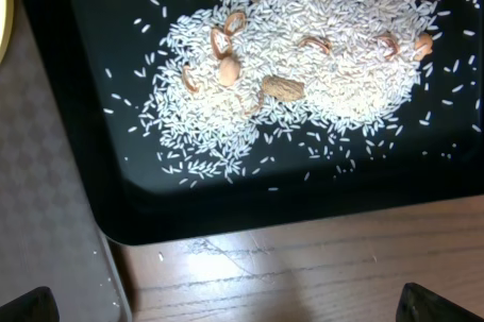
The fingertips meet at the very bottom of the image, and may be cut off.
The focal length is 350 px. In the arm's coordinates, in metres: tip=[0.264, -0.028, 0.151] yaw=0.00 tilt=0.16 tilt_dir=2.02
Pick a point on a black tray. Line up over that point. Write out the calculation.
Black tray: at (151, 210)
Where the gripper would land: (237, 175)
Gap right in the image ≈ -0.065 m
Gap up in the image ≈ -0.030 m
Image right, in the arm's axes = (cos(yaw), sin(yaw)) = (cos(0.00), sin(0.00)) = (1.000, 0.000)
Image up, in the arm's axes = (-sin(yaw), cos(yaw)) = (0.000, 1.000)
Move = gap right · image right + gap up · image up = -0.065 · (1.000, 0.000) + (-0.030) · (0.000, 1.000) = (-0.065, -0.030) m
Goal = tip + move = (0.264, -0.028) + (-0.065, -0.030) = (0.199, -0.058) m
Distance to move = √((-0.065)² + (-0.030)²) = 0.072 m
Lined up to begin with (within 0.02 m)? 0.072 ≥ 0.02, so no
